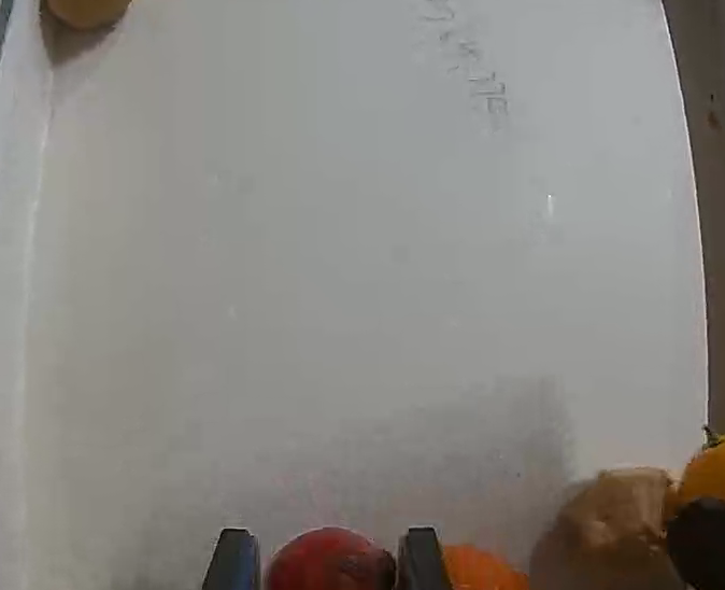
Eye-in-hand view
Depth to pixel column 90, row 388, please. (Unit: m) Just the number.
0.152
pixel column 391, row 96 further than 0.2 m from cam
No.
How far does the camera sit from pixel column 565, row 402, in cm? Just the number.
16.2
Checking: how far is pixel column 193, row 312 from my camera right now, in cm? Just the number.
15.7
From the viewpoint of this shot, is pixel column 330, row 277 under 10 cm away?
No.
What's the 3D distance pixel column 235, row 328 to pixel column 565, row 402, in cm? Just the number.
8.4
